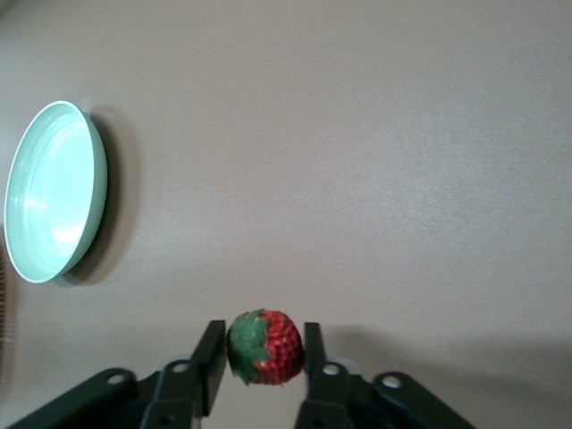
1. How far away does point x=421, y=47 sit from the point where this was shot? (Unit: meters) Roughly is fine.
It's 0.20 m away.
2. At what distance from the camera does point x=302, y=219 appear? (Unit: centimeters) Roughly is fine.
I'd estimate 23 cm.
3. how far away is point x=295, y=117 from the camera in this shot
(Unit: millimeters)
Close to 243 mm.
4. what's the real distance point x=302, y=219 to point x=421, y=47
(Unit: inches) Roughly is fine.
About 5 in, straight-line.
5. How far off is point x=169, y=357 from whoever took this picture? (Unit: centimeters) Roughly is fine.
Roughly 28 cm from the viewpoint.
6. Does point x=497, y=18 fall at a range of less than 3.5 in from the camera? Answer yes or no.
no
